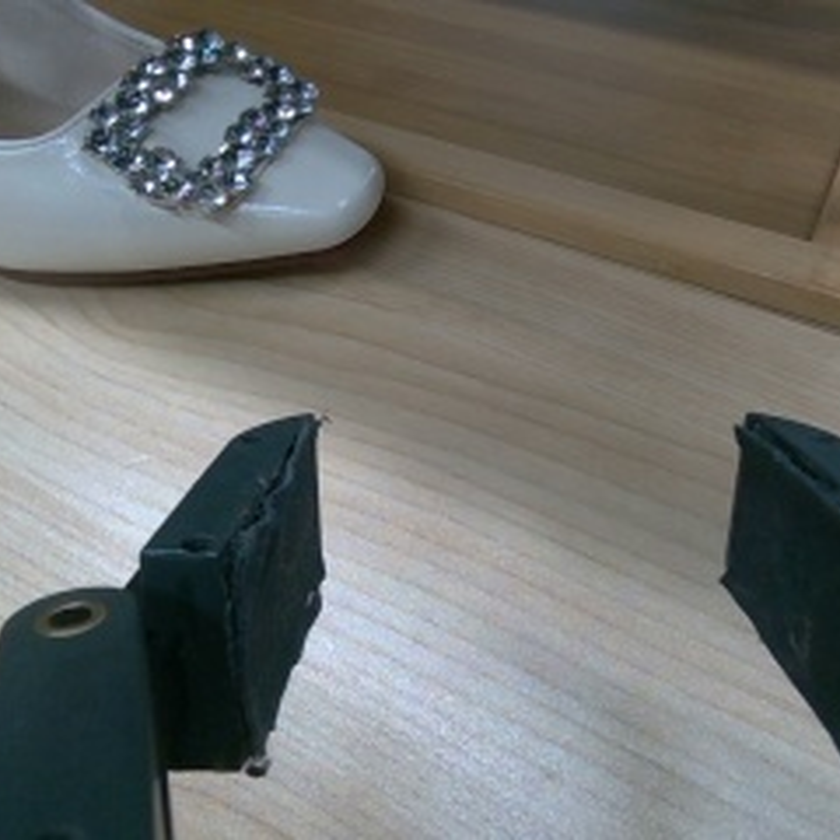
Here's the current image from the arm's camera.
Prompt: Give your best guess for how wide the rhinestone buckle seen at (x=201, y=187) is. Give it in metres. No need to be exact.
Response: Around 0.04 m

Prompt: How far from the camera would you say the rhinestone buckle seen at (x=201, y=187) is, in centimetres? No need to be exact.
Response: Around 18 cm

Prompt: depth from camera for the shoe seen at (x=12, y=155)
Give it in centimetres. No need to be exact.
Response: Around 18 cm

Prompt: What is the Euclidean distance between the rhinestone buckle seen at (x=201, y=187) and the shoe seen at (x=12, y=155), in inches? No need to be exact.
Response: Around 2 in

